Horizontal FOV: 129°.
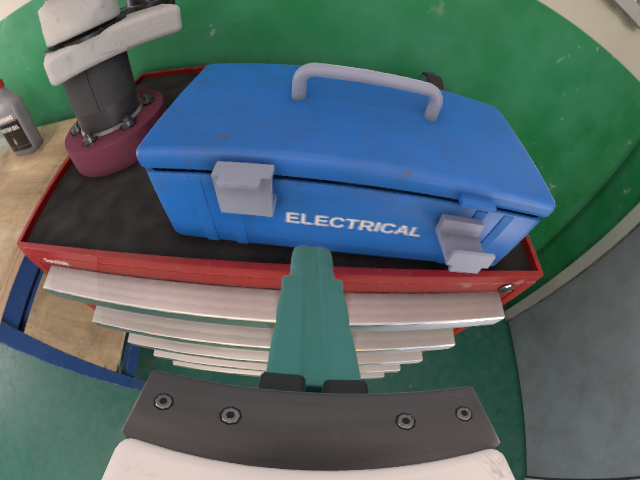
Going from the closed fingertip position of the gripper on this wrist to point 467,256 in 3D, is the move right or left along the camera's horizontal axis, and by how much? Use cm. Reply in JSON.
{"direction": "right", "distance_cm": 11.3}

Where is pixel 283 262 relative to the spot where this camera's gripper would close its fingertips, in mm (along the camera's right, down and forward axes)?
(-29, 10, 96)

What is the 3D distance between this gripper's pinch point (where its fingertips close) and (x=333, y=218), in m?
0.07

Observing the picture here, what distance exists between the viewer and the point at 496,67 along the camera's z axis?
0.46 metres

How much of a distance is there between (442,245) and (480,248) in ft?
0.12

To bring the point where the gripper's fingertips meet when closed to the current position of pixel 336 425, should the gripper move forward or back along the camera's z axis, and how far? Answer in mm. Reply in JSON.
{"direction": "back", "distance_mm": 118}

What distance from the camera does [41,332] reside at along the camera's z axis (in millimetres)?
749

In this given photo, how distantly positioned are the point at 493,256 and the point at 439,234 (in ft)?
0.16

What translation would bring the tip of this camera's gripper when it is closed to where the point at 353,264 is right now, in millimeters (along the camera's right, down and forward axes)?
(37, 12, 102)

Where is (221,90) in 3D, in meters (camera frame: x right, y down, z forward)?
(-0.091, -0.138, 0.227)

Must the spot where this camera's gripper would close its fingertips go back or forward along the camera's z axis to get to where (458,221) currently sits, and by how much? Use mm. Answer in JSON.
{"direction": "forward", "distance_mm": 39}

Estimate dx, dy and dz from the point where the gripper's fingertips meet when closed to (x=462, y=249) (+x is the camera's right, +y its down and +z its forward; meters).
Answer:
(0.117, -0.004, 0.036)

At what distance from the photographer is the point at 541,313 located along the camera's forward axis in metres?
1.02

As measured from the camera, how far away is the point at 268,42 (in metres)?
0.46

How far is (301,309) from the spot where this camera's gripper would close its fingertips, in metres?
0.07

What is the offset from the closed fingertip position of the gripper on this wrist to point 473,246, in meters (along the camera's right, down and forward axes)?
(0.130, -0.006, 0.040)

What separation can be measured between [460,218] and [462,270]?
42mm

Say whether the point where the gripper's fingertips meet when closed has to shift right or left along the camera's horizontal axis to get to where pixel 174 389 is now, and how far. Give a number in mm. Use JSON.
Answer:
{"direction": "left", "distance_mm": 27}

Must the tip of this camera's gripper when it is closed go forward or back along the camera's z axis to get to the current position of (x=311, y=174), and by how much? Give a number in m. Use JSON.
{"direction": "forward", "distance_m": 0.023}

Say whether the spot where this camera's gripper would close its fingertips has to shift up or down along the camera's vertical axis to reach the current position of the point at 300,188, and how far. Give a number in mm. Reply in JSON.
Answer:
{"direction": "up", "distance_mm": 49}
